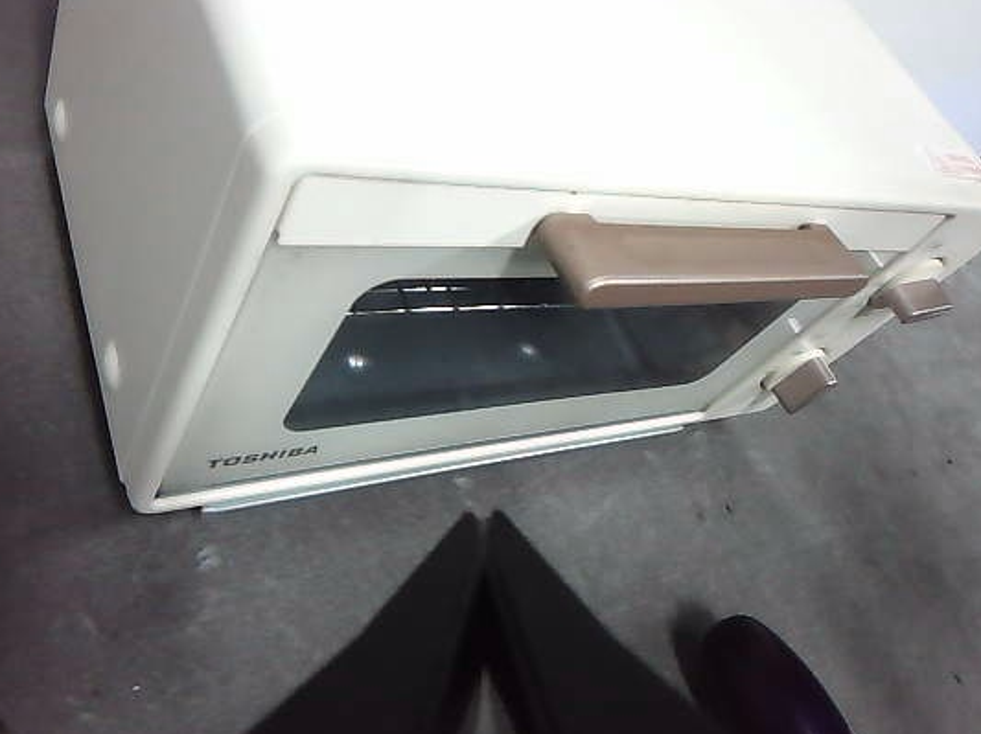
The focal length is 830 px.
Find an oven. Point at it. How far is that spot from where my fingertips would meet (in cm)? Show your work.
Where the fingertips would meet: at (492, 534), depth ≈ 12.3 cm
Oven: at (508, 168), depth ≈ 21.2 cm
Ahead = object depth − fingertip depth = 21.2 − 12.3 = 8.9 cm
Right of the fingertips ≈ 0.5 cm
Down from the fingertips ≈ -7.2 cm
Distance = √(ahead² + right² + down²) = √(8.9² + 0.5² + (-7.2)²) = 11.5 cm
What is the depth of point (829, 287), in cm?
28.6
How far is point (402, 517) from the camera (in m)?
0.378
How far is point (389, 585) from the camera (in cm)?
35.5
